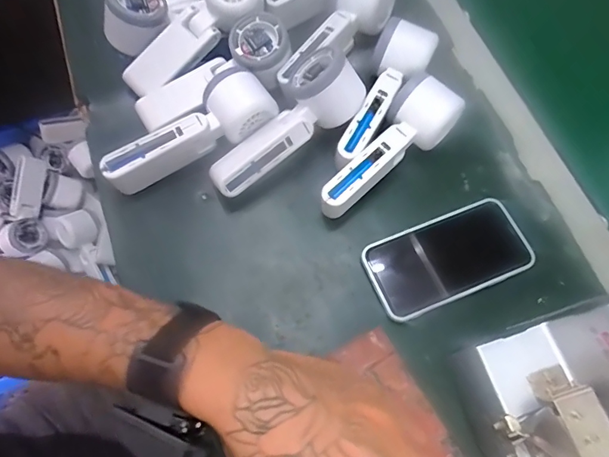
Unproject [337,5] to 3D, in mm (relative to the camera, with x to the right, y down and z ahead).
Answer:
(35, -230, 445)

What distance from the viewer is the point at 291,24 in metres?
0.470

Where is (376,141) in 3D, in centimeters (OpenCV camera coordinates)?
(6.5, -7.9, 39.1)

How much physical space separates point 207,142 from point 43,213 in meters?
0.459

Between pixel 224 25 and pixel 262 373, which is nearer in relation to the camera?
pixel 262 373

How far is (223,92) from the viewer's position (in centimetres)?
41.0

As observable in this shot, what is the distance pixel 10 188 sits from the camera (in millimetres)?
683

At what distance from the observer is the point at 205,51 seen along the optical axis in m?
0.430

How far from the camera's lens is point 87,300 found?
0.281 meters

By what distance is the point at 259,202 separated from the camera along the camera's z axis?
1.356 feet

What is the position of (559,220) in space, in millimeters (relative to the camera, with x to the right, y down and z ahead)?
(237, -7, 402)

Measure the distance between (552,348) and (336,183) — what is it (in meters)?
0.206

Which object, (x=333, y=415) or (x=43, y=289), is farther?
(x=43, y=289)

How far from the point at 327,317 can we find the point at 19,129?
0.697 m

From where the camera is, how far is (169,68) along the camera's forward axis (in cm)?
42.1

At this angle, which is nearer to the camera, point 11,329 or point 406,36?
point 11,329

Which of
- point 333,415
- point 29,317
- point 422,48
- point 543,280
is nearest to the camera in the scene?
point 333,415

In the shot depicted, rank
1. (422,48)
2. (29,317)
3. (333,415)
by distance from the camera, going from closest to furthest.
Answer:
(333,415) → (29,317) → (422,48)

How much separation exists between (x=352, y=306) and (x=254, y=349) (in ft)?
0.457

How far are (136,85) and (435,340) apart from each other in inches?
14.53

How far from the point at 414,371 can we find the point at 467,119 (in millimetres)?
255

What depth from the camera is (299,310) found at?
1.237ft

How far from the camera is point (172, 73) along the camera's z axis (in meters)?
0.422
